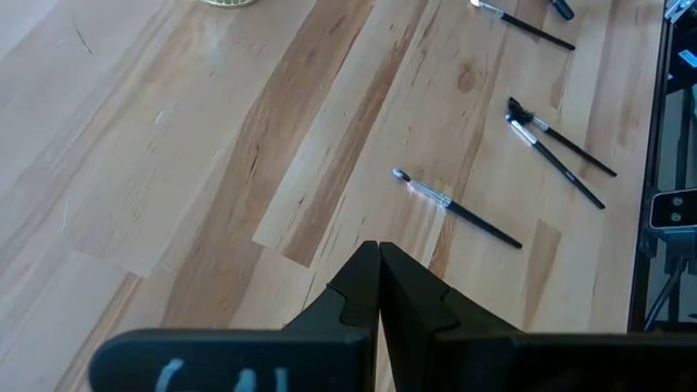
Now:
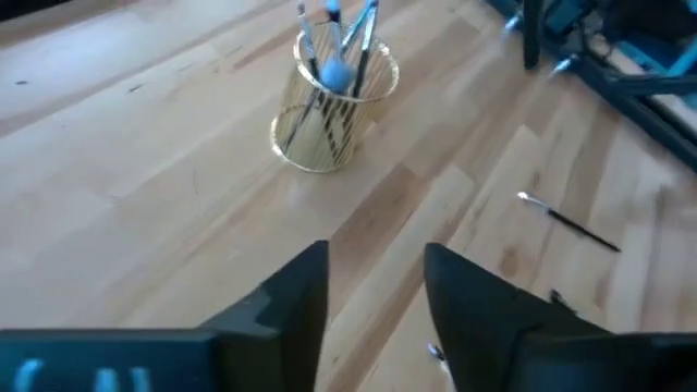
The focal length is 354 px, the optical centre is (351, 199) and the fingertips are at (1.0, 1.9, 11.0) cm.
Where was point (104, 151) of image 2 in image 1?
out of view
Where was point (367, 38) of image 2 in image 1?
out of view
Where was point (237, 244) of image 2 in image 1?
[163, 103]
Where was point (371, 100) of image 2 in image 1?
out of view
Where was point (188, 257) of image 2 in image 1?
[108, 127]
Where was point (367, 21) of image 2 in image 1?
out of view
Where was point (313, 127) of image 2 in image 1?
out of view
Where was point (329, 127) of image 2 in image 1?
out of view
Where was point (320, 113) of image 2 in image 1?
out of view
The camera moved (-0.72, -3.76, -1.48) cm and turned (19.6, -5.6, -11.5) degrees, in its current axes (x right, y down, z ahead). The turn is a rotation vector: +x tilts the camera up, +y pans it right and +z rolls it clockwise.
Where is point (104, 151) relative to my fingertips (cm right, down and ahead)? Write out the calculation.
In image 1: out of view, so can't triangulate
Estimated depth ≈ 27.3 cm
Right of the camera ≈ -19.3 cm
Down from the camera ≈ -3.8 cm
From the fingertips = (right, down, depth) - fingertips = (-19.3, -3.8, 27.3) - (1.0, 1.9, 11.0) = (-20.3, -5.7, 16.3) cm
Would closing now pinch that exact spot? no
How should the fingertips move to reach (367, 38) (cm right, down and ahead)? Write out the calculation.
In image 1: out of view, so can't triangulate
Estimated depth ≈ 26.3 cm
Right of the camera = (x - centre x) · depth / focal length = (367 - 351) · 26.3 / 354 = 1.2 cm
Down from the camera = (y - centre y) · depth / focal length = (38 - 199) · 26.3 / 354 = -12.0 cm
From the fingertips = (right, down, depth) - fingertips = (1.2, -12.0, 26.3) - (1.0, 1.9, 11.0) = (0.2, -13.9, 15.3) cm
Would closing now pinch that exact spot? no
